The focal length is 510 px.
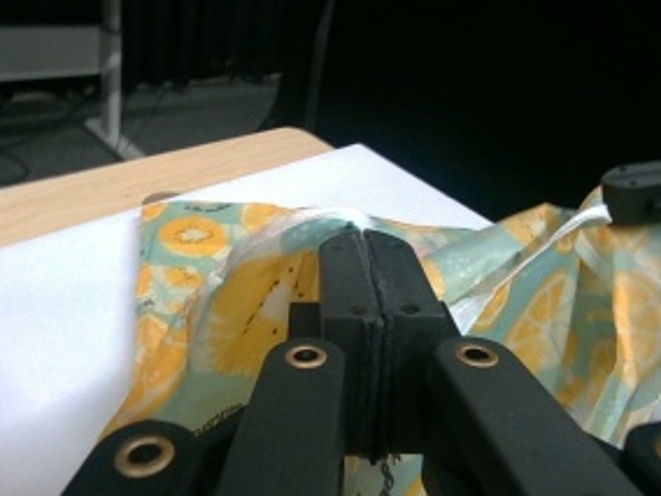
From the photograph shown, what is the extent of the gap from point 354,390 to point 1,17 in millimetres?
2035

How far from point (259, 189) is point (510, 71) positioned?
1.926 feet

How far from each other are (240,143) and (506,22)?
0.532 m

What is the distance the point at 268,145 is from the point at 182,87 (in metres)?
2.045

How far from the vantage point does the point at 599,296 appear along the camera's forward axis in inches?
8.62

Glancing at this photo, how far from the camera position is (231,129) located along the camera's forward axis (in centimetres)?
223.6

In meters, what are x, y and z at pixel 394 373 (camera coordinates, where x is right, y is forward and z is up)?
(0.010, 0.080, -0.020)

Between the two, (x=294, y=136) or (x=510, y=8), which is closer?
(x=294, y=136)

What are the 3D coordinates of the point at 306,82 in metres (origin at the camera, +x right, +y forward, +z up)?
(-0.063, 1.272, 0.418)

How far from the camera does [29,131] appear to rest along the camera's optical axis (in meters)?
1.800

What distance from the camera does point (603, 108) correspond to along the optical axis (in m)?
0.756

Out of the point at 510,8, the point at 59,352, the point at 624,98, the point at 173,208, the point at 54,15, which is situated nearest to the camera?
the point at 59,352

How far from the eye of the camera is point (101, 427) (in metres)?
0.247

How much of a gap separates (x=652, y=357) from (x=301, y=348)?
0.626 feet

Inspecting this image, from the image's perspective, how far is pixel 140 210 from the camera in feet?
1.291

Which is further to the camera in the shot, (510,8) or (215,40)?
(215,40)

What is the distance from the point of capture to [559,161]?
0.820 m

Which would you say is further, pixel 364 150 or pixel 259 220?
pixel 364 150

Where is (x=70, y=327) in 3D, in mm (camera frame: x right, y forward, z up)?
(-153, 292, -47)

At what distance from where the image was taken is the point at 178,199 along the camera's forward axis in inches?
16.50

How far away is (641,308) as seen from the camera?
0.216 metres

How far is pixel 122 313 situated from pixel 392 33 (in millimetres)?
897

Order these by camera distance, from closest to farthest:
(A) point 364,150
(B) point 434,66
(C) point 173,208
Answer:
(C) point 173,208 < (A) point 364,150 < (B) point 434,66
